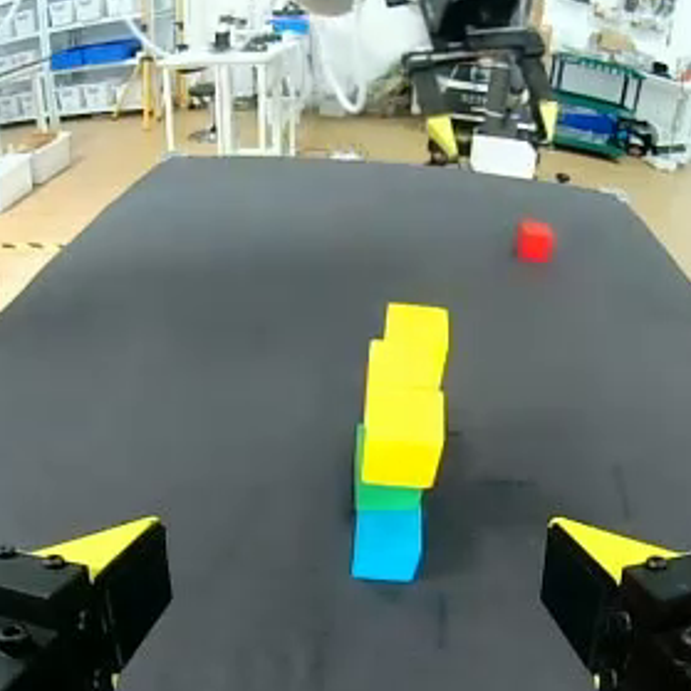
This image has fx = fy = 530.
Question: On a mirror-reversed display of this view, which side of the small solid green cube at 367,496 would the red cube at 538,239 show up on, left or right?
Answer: left

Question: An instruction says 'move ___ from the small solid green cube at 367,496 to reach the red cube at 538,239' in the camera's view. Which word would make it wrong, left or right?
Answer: left

